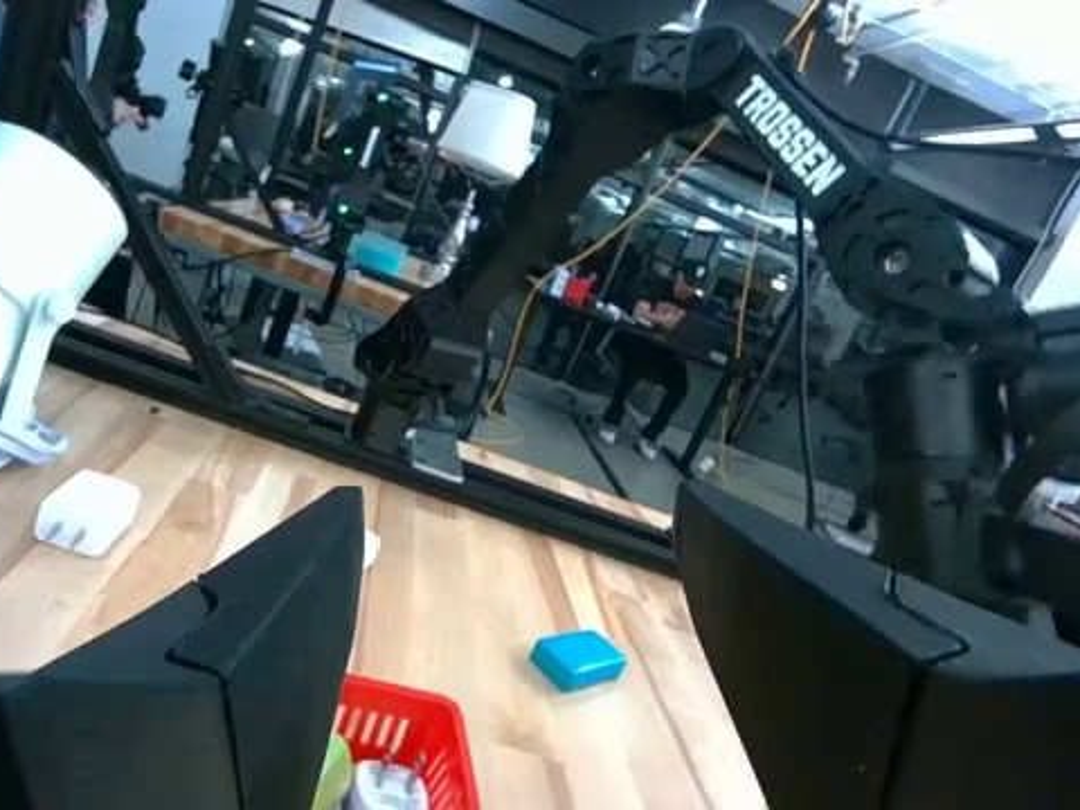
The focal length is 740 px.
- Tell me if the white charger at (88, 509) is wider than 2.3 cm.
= yes
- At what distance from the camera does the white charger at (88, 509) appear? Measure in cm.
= 40.3
